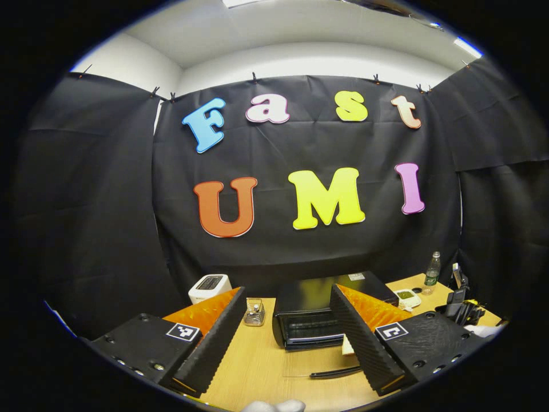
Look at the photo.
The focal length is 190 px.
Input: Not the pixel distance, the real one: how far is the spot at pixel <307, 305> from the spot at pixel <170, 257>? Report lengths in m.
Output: About 0.717 meters.
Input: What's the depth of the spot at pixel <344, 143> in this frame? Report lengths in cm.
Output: The depth is 73.6 centimeters.
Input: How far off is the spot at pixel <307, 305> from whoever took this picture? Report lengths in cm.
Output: Close to 36.4 centimeters.
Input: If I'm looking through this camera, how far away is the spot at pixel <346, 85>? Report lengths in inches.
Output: Approximately 28.6 inches.
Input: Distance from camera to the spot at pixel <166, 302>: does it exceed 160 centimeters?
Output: no
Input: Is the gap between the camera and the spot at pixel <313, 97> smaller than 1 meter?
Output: yes
